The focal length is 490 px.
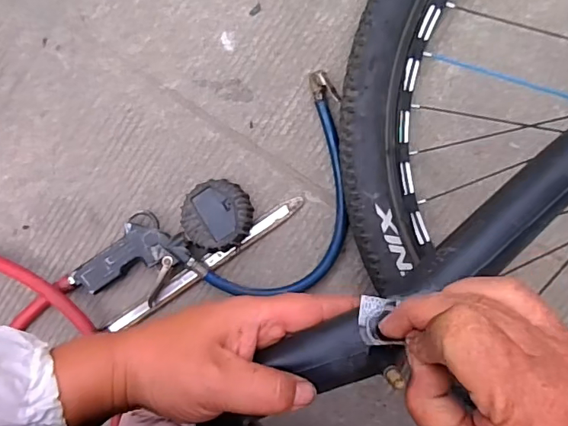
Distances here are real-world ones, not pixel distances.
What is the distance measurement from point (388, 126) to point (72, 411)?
347mm

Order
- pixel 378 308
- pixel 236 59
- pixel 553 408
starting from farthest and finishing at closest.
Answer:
pixel 236 59
pixel 378 308
pixel 553 408

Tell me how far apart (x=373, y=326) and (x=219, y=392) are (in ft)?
0.294

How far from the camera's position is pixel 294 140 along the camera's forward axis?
0.505 metres

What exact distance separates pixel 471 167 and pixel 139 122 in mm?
343

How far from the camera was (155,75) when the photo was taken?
1.664 ft

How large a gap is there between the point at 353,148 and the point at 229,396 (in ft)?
0.906

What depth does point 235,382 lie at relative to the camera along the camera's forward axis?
0.793 feet

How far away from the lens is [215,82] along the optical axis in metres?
0.507

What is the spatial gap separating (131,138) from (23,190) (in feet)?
0.447

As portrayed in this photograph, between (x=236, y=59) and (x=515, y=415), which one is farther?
(x=236, y=59)

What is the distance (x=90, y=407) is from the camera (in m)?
0.252

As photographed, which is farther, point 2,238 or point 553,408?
point 2,238

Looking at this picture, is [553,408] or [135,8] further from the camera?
[135,8]

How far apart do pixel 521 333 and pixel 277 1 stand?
1.344 ft

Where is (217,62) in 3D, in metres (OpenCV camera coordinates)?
(-0.071, -0.156, 0.507)

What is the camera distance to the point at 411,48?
462 millimetres

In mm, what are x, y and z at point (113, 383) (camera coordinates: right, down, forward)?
(-93, 93, 254)

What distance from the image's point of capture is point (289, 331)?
0.270 m

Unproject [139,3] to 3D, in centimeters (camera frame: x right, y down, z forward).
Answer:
(-15.4, -22.1, 50.9)

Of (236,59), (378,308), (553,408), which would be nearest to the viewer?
(553,408)

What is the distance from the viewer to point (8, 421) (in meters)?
0.233

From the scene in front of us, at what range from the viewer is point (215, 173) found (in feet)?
1.646
